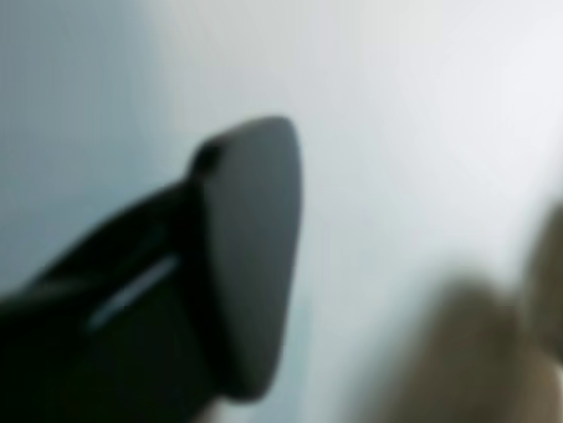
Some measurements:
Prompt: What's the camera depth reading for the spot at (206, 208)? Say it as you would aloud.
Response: Eighty-five millimetres

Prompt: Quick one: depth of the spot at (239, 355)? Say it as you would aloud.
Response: Ninety-two millimetres

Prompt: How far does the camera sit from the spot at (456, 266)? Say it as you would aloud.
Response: One hundred forty-two millimetres

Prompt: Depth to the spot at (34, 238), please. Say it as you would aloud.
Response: One hundred fifty millimetres

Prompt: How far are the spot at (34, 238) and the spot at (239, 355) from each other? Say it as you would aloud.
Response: Seventy-three millimetres

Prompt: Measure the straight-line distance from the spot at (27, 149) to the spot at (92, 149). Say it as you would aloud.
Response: Twelve millimetres

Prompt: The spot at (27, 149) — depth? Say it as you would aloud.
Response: One hundred fifty-five millimetres

